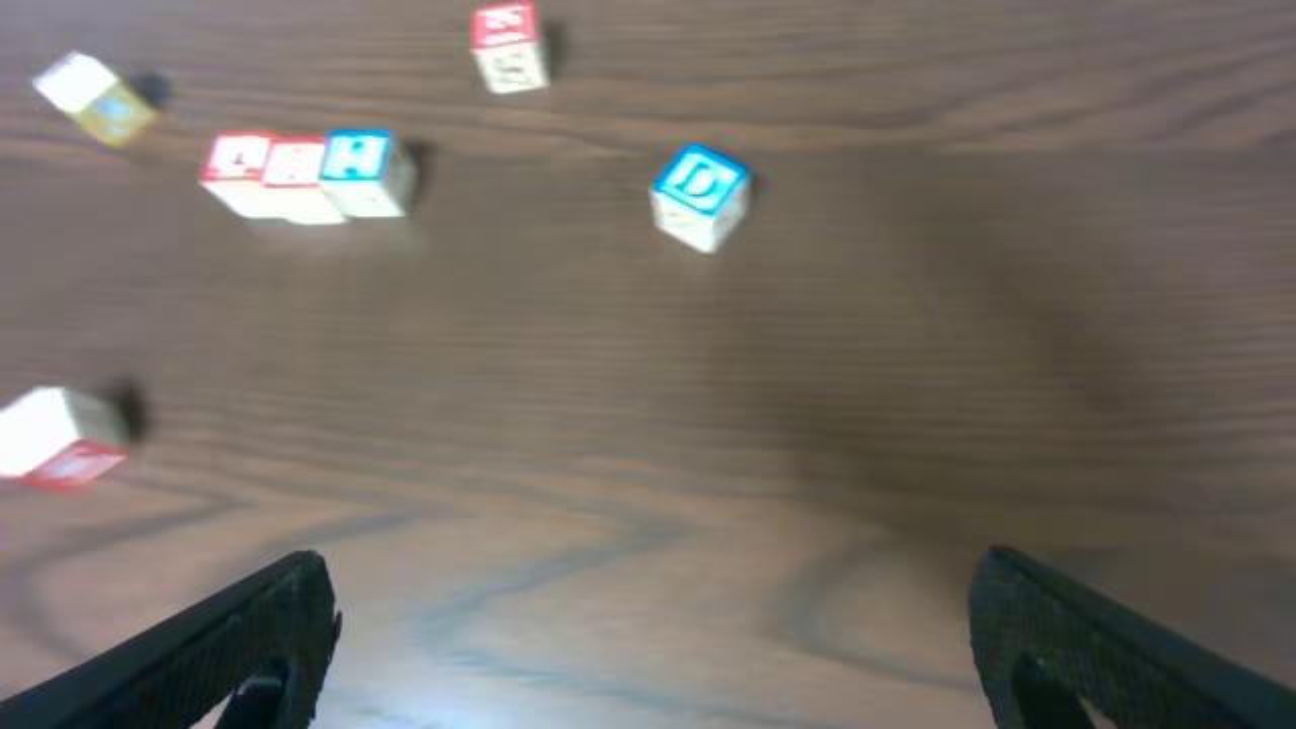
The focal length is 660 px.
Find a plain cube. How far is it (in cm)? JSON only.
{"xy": [239, 148], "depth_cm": 31.3}
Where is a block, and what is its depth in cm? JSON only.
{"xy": [703, 183], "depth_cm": 28.2}
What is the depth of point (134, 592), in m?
0.275
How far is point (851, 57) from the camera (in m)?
0.336
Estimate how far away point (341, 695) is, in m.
0.252
